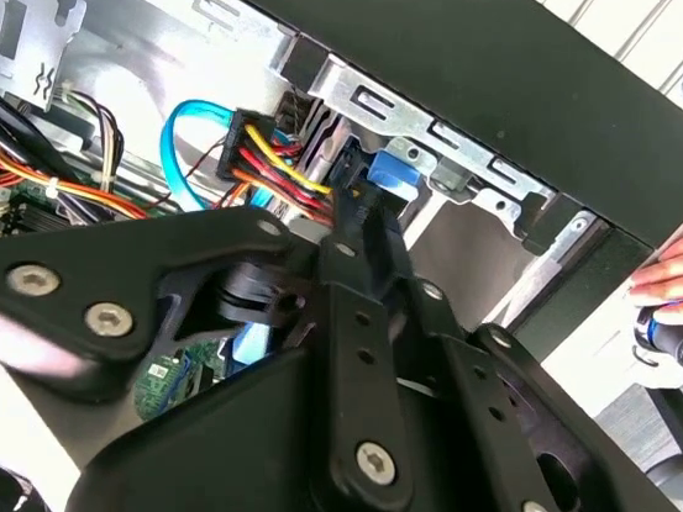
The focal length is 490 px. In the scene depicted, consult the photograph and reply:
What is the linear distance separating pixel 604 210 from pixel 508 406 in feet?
0.29

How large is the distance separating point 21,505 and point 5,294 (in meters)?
0.37

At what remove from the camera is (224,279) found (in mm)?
106

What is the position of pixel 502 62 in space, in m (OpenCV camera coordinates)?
(0.041, -0.050, 0.128)

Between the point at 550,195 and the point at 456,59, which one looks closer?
the point at 456,59

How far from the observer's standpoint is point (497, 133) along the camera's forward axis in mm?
137

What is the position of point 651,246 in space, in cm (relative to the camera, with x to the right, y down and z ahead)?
(9.8, -0.3, 15.8)

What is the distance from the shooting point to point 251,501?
60mm

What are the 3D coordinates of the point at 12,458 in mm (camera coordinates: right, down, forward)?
(-48, 29, 68)

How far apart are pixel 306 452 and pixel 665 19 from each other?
1.130ft

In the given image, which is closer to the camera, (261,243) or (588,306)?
(261,243)

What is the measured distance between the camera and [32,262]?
0.233 feet

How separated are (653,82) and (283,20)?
291mm

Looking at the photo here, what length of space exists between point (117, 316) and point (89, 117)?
268 mm

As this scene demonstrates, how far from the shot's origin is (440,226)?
0.963ft

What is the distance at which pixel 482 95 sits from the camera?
0.13m

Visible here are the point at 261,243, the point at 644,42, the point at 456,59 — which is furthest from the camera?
the point at 644,42

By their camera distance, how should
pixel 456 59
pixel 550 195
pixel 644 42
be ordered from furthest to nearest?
1. pixel 644 42
2. pixel 550 195
3. pixel 456 59

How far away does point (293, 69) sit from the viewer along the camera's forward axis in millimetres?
130

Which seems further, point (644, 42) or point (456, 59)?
point (644, 42)

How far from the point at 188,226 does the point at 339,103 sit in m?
0.06

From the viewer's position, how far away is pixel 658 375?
1.449ft

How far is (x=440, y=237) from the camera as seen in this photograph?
28.7 centimetres
